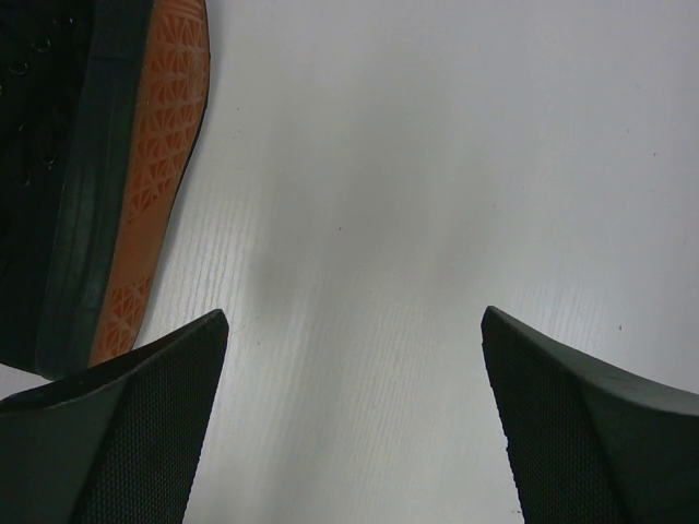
Would someone who claims the orange patterned sole located at <173, 90> lies left of the image centre be mistaken?
Answer:
no
On a round trip from its current spot to the black shoe located at <105, 76> and back, does the gripper's outbound leg head left in the camera view?
Answer:
yes
